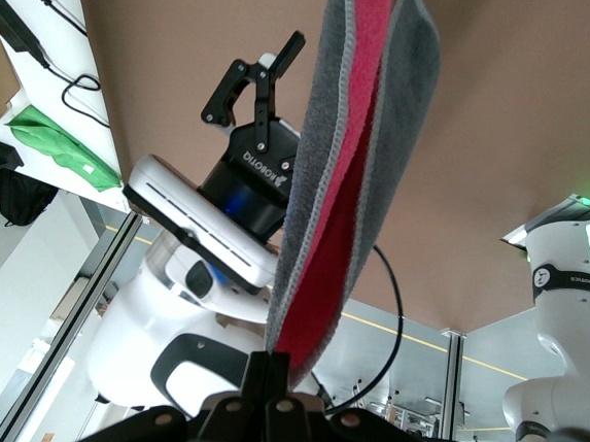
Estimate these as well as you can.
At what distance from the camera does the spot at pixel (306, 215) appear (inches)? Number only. 6.2
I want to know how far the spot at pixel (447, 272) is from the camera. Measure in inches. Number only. 41.4
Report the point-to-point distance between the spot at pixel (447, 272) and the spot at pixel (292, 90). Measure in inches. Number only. 25.6
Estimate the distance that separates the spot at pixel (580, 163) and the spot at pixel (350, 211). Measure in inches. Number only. 26.5
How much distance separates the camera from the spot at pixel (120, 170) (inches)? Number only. 43.4
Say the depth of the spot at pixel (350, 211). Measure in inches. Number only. 6.4
